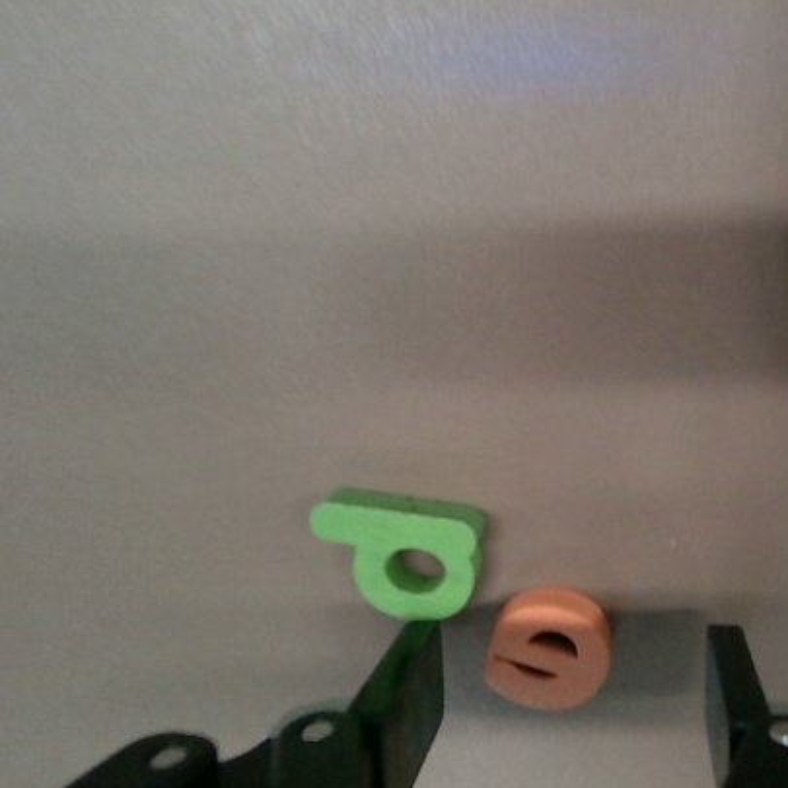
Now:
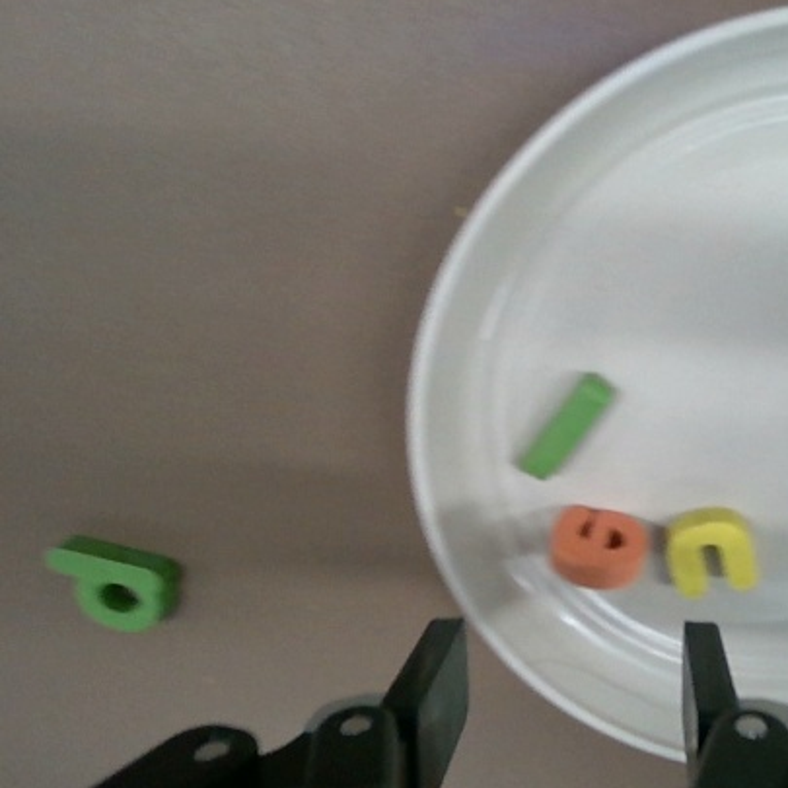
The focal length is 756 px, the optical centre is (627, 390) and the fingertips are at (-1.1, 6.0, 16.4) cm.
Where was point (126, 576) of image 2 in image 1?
[422, 536]
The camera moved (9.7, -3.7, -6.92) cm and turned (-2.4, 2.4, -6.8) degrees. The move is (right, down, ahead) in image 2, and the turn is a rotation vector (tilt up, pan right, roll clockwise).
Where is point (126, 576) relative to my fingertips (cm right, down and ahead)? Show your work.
Match in image 1: (422, 536)
Lens distortion: small
Without the rotation = (422, 536) rotated by (2.4, -2.4, 6.8) degrees = (375, 478)
Shift in x = 375 − 126 = 249 px
Pixels from centre = 375 − 627 = -252 px
Depth = (focal length × move right − pixels from centre × move ahead) / shift = (756 × 9.7 − (-252) × (-6.92)) / 249 = (7333.2 − 1743.84) / 249 = 5589.36 / 249 = 22.4 cm
Right of the camera ≈ -15.1 cm
Down from the camera ≈ 5.6 cm
From the fingertips = (right, down, depth) − fingertips = (-15.1, 5.6, 22.4) − (-1.1, 6.0, 16.4) = (-14.0, -0.4, 6.0) cm
Would closing now pinch that exact spot? no
